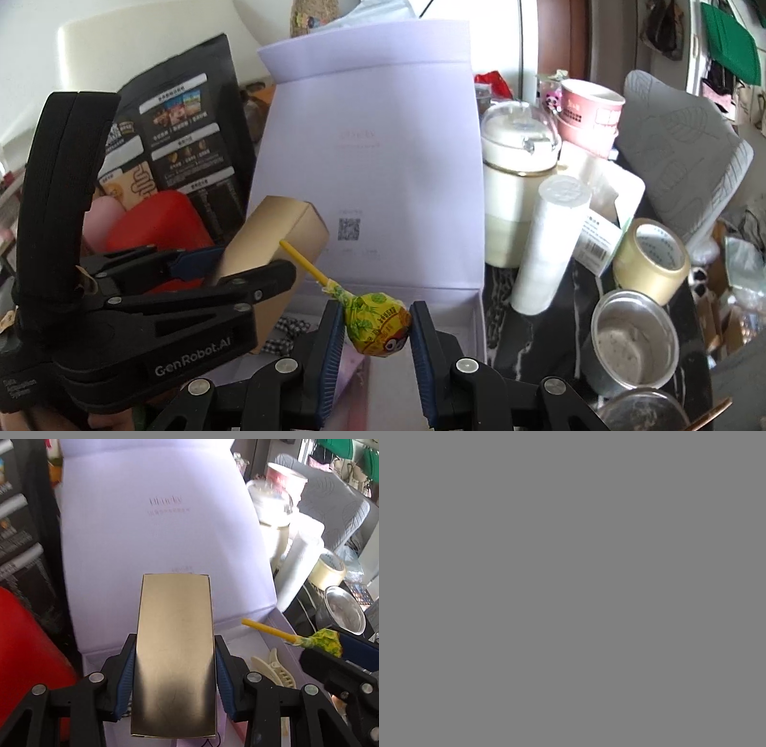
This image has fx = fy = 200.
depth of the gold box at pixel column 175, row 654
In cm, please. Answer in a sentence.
Along the camera's viewing axis, the gold box at pixel column 175, row 654 is 10.3 centimeters out.
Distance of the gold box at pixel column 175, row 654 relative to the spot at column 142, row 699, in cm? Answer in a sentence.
Measured in 3D, the distance from the spot at column 142, row 699 to the gold box at pixel column 175, row 654 is 3.0 centimeters.
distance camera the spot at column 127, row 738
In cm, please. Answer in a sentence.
Looking through the camera, the spot at column 127, row 738 is about 15.6 centimeters away.
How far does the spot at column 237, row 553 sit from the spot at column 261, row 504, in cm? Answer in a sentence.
The straight-line distance between the spot at column 261, row 504 and the spot at column 237, row 553 is 7.9 centimeters.
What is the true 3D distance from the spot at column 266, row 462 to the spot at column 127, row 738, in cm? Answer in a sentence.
The actual distance between the spot at column 266, row 462 and the spot at column 127, row 738 is close to 273.6 centimeters.
